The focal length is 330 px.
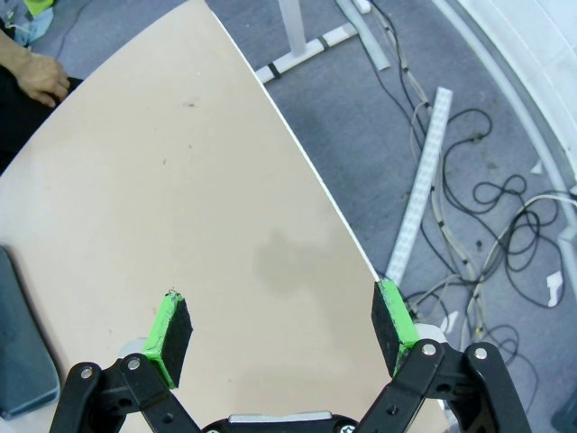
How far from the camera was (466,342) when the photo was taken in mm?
921

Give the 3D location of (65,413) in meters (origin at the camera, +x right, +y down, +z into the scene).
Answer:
(-0.063, 0.053, 0.064)

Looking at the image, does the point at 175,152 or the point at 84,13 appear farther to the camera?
the point at 84,13

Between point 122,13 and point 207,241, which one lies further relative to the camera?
point 122,13

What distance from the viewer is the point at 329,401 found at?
0.289 meters

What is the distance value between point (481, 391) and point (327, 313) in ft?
0.756

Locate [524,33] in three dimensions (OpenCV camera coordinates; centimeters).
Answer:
(80.6, -65.9, 79.5)

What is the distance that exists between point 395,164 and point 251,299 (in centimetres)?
81.3

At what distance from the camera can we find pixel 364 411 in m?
0.288

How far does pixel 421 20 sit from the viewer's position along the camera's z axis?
1.005 meters

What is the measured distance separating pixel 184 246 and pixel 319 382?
194mm

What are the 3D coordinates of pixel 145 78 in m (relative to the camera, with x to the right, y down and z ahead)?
(-0.184, -0.181, 0.353)

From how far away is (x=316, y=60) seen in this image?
1.047m

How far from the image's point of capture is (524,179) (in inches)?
36.25

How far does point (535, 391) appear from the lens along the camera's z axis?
33.52 inches

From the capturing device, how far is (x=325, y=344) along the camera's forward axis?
29.7 centimetres

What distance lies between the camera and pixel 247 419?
0.241 ft

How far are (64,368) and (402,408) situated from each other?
0.474 metres

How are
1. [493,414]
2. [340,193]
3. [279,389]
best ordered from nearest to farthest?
[493,414] < [279,389] < [340,193]

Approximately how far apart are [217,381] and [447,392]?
10.90 inches

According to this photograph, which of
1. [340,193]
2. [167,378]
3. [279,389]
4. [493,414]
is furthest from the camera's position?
[340,193]

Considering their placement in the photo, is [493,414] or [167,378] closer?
[493,414]

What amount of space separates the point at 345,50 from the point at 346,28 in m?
0.100
